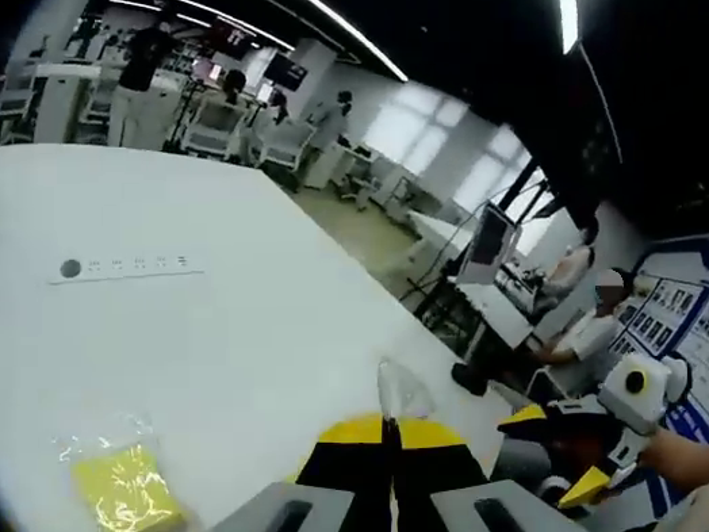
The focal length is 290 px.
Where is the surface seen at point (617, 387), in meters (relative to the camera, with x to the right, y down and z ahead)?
(0.241, 0.112, 0.162)

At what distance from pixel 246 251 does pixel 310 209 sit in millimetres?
3020

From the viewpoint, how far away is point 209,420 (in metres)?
0.25

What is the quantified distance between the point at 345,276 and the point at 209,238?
0.34 metres

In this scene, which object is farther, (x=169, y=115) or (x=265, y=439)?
(x=169, y=115)

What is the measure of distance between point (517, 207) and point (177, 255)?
4525 mm

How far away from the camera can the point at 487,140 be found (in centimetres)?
421.2

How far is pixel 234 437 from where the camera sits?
0.25 meters

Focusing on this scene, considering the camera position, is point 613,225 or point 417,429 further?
point 613,225

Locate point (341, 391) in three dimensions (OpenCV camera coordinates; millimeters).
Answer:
(-22, 182, 388)

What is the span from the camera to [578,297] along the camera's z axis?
3.27m

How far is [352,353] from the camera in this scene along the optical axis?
1.561 ft

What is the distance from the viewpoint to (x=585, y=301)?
10.550ft

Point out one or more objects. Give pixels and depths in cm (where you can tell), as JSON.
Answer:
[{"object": "table", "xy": [249, 349], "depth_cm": 37.1}, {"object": "bag", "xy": [126, 492]}, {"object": "grey disc", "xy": [71, 268]}]

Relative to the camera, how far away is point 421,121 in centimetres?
478.6

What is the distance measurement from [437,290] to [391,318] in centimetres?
33.4

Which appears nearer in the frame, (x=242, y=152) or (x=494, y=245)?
(x=494, y=245)

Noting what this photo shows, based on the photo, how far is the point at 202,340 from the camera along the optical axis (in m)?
0.34
